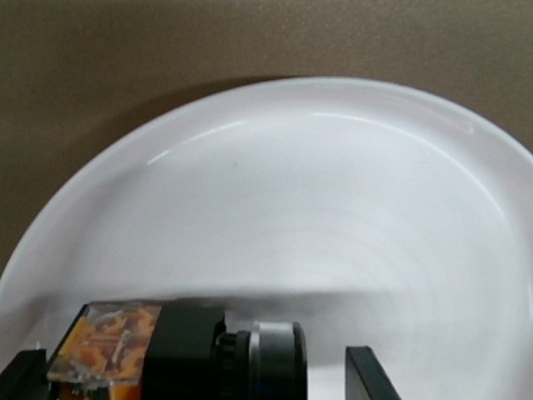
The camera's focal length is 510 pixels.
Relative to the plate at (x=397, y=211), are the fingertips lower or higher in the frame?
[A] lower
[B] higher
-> A
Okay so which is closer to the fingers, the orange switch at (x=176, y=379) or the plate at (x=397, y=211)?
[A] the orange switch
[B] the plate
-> A
